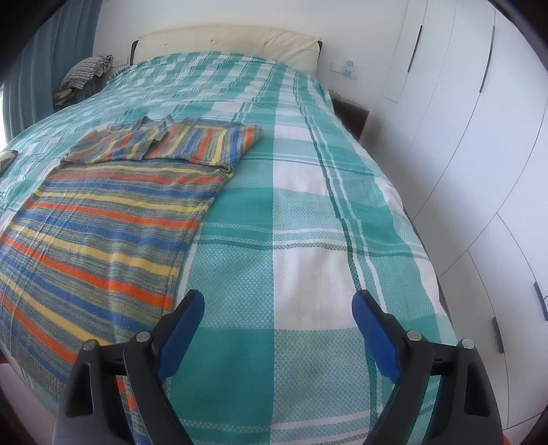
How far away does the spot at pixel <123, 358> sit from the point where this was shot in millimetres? 53 mm
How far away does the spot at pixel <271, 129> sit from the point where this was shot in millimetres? 407 mm
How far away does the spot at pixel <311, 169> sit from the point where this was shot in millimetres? 312 mm
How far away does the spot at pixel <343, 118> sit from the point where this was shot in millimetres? 1374 mm
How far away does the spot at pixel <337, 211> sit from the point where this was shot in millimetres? 252 mm
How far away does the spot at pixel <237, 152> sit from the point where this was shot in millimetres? 307 mm
